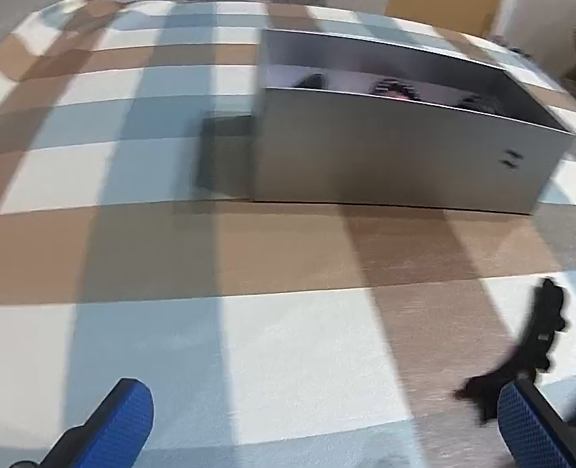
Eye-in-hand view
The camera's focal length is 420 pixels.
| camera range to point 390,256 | 20 centimeters |
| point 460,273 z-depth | 20 centimeters |
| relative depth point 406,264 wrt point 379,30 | -31 centimeters |
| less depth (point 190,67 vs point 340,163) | Point 340,163 |
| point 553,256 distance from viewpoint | 22 centimeters |
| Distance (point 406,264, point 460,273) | 3 centimeters |
